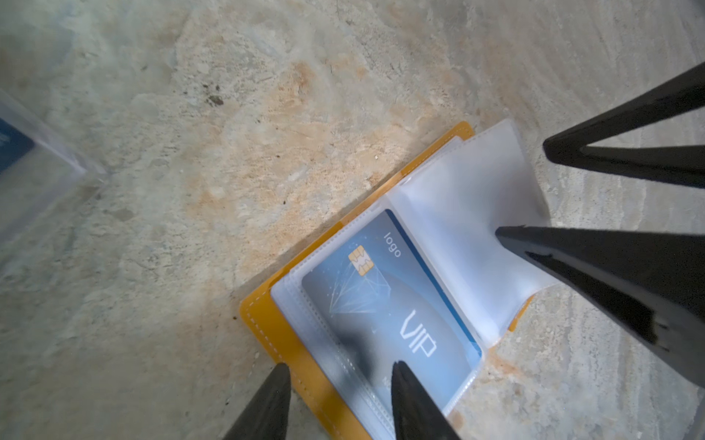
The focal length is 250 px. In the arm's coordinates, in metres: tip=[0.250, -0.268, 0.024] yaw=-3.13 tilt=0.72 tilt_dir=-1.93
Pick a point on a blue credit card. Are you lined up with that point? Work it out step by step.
Blue credit card: at (373, 289)
Spot straight below the gripper: (331, 368)
Error right in the image ≈ 0.020 m
Error up in the image ≈ 0.030 m
Image right, in the arm's axes = (cos(yaw), sin(yaw)) = (cos(-3.13), sin(-3.13)) = (-1.000, -0.012)
Image up, in the arm's axes = (-sin(yaw), cos(yaw)) = (0.012, -1.000)
Move = error right · image right + error up · image up = 0.020 · (-1.000, -0.012) + 0.030 · (0.012, -1.000) = (-0.020, -0.030) m
New position = tip + move = (0.250, -0.268) + (-0.020, -0.030) = (0.230, -0.298) m
Distance to move = √((-0.020)² + (-0.030)²) = 0.036 m
Lined up (within 0.02 m)? 0.036 ≥ 0.02, so no
